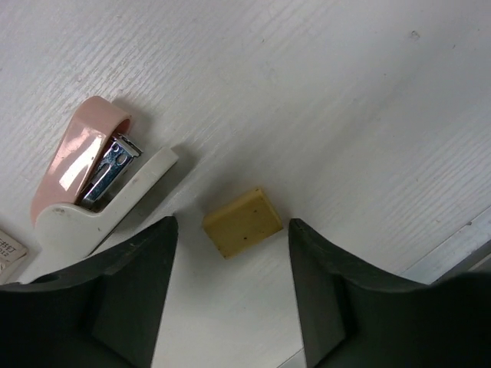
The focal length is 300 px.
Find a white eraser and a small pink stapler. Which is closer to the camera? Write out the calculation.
White eraser: at (12, 251), depth ~ 14.6 cm
Small pink stapler: at (74, 218), depth ~ 12.1 cm
Comparison: 12.1 < 14.6
Closer: small pink stapler
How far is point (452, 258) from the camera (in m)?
0.16
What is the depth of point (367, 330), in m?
0.06
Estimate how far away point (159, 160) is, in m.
0.12
